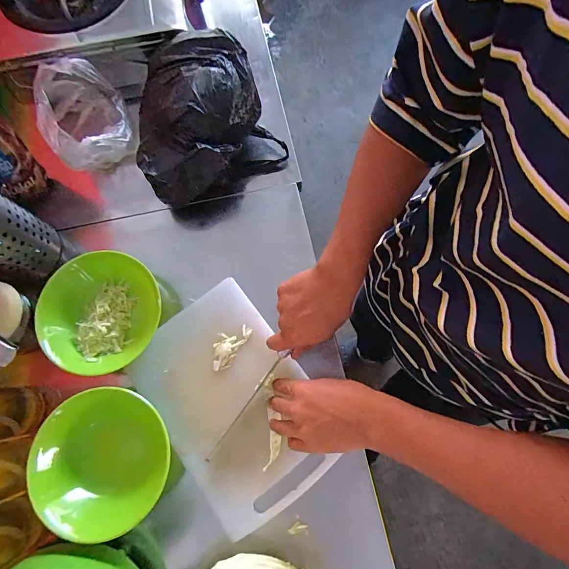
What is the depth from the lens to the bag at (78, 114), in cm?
53.9
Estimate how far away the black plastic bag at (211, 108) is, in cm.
54.8
